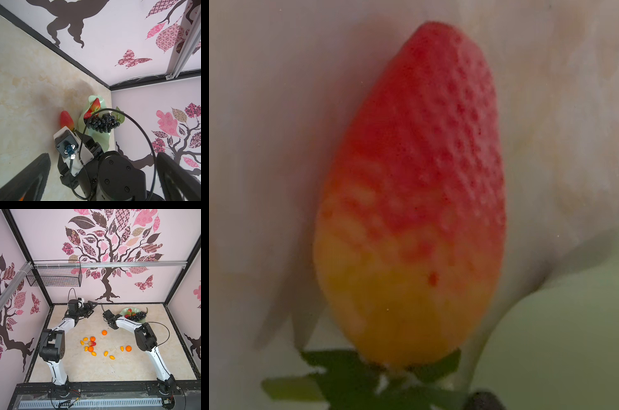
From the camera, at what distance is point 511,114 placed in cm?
15.8

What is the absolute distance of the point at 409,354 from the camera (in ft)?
0.333

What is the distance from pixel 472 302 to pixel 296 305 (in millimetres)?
36

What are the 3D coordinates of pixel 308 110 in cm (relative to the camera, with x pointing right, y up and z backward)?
(-2.1, 1.7, -10.3)

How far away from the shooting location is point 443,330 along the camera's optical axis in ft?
0.328

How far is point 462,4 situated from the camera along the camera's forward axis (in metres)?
0.129

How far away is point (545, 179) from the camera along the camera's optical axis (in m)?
0.182

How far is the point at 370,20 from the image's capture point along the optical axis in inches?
4.25

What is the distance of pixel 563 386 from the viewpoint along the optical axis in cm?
13.1

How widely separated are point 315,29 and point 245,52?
1.6 cm

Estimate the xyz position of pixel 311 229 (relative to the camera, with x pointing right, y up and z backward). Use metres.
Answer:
(-0.021, -0.004, -0.112)

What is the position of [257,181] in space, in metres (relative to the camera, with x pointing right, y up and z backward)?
(-0.029, 0.004, -0.098)

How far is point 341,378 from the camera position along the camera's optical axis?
108mm

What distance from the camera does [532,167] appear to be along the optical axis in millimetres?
175

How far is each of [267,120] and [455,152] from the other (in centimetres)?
3.3
